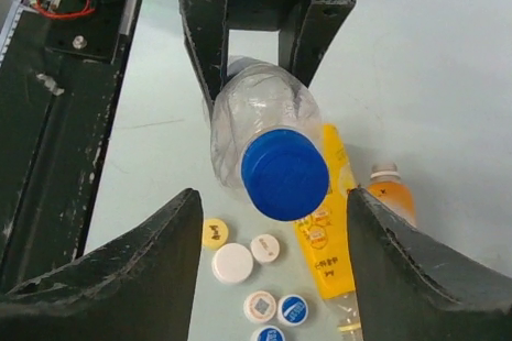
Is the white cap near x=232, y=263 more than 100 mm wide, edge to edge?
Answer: no
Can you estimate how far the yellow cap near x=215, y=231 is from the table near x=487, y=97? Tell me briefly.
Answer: Around 420 mm.
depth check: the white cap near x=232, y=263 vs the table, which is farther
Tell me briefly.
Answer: Probably the table.
